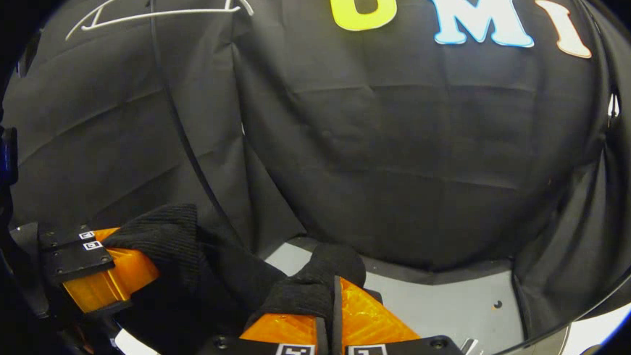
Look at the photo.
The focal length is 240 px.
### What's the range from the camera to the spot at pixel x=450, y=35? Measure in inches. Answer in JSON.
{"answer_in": 20.3}

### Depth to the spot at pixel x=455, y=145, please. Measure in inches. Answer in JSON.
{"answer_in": 24.9}

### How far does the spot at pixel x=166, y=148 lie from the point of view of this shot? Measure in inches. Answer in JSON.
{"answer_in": 28.3}

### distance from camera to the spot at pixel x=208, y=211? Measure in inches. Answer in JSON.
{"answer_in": 34.2}

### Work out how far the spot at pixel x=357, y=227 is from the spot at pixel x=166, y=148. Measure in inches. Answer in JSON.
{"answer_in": 32.1}

